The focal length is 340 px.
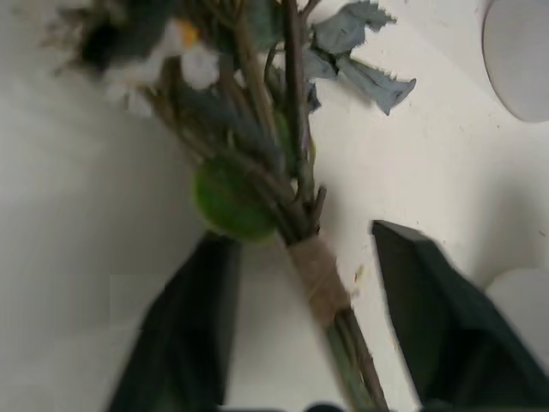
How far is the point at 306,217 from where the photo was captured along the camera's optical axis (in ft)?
0.31

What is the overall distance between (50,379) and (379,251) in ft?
0.33

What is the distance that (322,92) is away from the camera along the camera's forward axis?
0.427 ft

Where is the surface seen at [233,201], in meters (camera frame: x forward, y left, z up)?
(0.092, 0.011, 0.002)

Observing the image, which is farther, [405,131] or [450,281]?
[405,131]

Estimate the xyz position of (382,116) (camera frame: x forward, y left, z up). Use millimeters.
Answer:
(146, -46, 39)

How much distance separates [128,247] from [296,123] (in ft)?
0.20

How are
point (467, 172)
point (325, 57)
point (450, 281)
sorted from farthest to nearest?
point (467, 172)
point (325, 57)
point (450, 281)

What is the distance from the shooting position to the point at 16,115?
0.09 m

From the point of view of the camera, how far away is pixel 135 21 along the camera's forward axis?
7.8cm

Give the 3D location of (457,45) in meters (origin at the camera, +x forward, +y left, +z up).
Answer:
(0.170, -0.093, 0.082)

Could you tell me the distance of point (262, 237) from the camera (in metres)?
0.10

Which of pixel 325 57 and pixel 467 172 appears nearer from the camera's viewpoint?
pixel 325 57

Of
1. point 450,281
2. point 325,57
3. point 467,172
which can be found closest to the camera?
point 450,281

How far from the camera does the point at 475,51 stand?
0.18 m

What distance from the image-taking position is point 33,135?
9.3cm

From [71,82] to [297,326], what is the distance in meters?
0.10

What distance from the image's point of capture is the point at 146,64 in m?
0.08

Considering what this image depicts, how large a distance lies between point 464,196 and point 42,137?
0.579 ft

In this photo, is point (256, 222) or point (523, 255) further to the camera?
point (523, 255)

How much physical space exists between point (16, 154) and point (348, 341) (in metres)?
0.11

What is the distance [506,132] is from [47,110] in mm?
220

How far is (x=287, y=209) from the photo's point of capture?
94 mm
